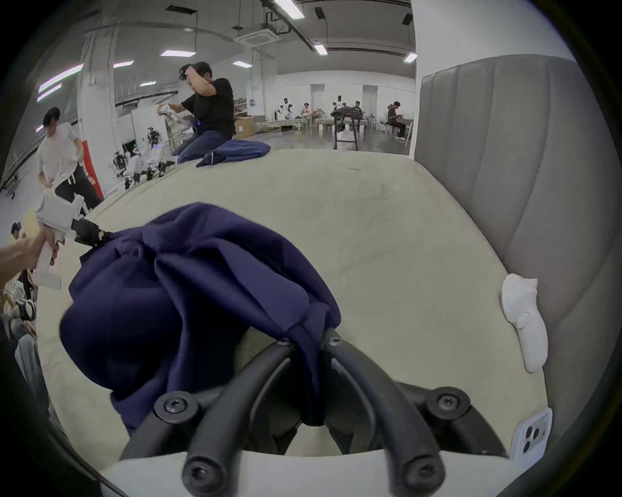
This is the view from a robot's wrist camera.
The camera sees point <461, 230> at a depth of 27 centimetres.
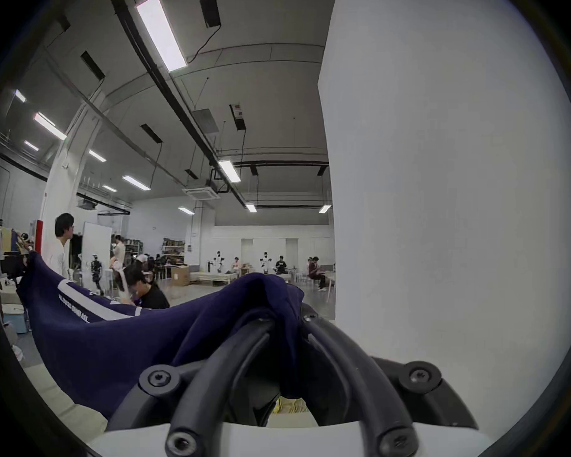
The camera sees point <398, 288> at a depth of 49 centimetres.
